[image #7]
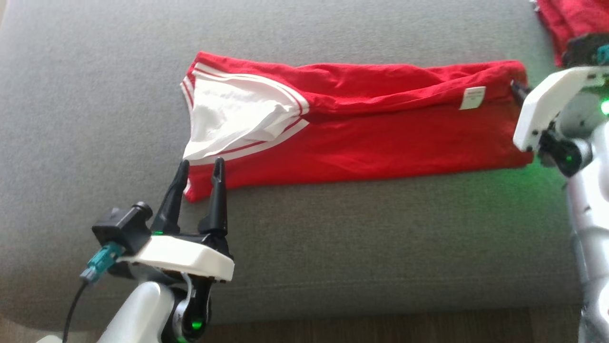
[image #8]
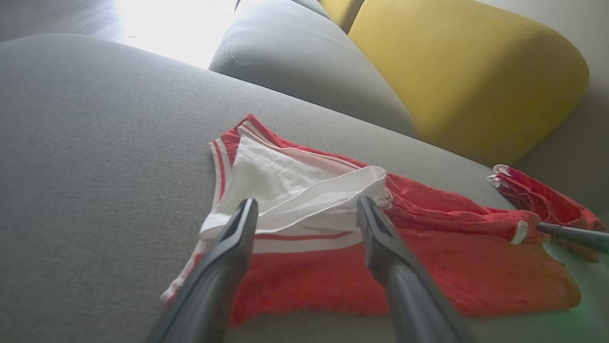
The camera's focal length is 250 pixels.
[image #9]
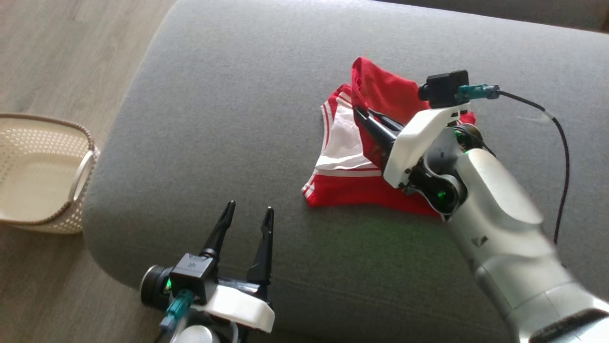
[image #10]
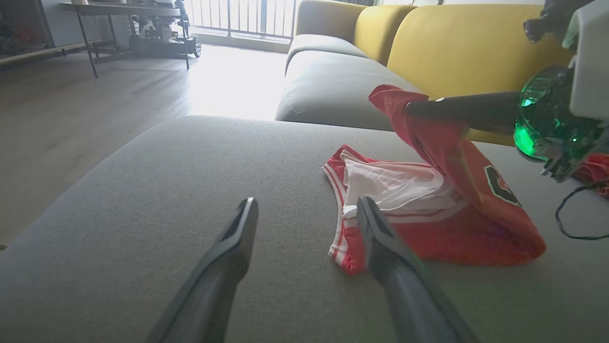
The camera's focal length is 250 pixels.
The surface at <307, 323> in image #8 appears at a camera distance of 16.2 cm.
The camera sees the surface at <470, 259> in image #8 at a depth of 24.8 cm.
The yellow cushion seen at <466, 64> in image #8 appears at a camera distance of 66.8 cm.
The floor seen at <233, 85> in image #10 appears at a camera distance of 207.4 cm.
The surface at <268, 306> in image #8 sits 14.5 cm from the camera.
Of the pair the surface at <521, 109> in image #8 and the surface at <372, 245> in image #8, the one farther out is the surface at <521, 109> in image #8.
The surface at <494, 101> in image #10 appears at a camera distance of 18.0 cm.
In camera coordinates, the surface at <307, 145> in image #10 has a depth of 41.3 cm.
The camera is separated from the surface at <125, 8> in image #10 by 180.9 cm.
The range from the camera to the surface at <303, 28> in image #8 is 90.6 cm.
